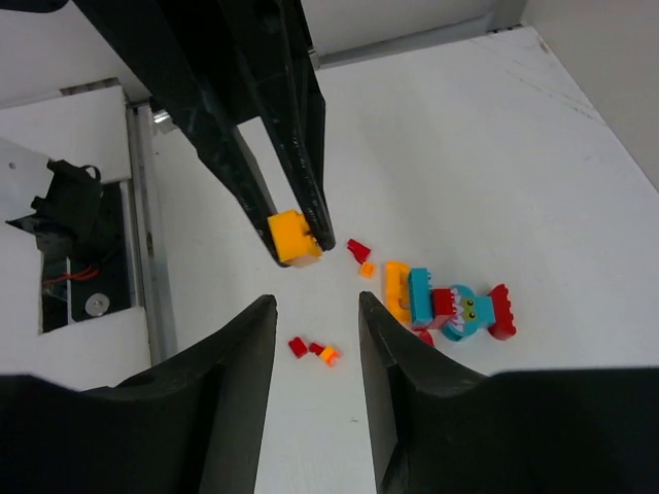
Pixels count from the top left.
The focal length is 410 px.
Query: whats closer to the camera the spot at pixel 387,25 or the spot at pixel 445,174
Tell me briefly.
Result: The closer one is the spot at pixel 445,174.
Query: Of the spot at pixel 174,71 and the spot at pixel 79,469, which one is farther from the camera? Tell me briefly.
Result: The spot at pixel 174,71.
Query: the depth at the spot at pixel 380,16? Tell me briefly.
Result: Approximately 0.729 meters.
